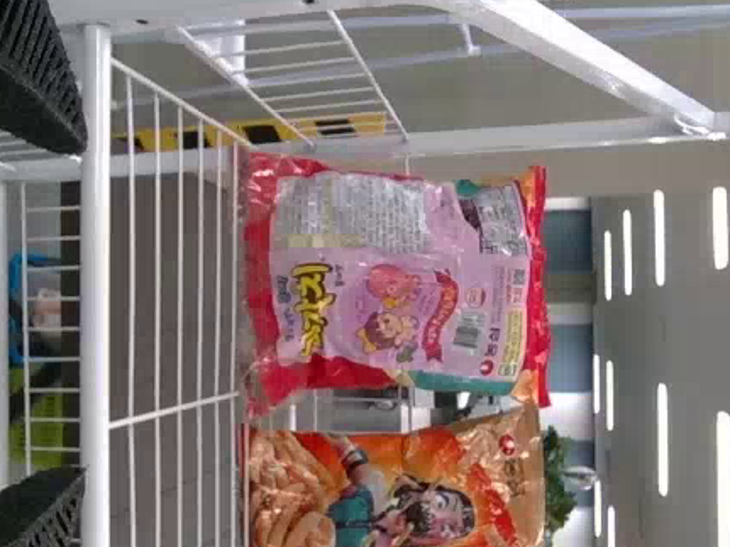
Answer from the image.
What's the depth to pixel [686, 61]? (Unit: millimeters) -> 1404 millimeters.
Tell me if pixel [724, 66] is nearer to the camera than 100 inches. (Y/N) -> Y.
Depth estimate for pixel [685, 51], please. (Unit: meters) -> 1.406 meters.
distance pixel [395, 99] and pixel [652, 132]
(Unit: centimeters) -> 113.4 centimeters.
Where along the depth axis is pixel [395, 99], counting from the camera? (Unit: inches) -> 61.1 inches.
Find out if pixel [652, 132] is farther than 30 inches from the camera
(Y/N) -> N.
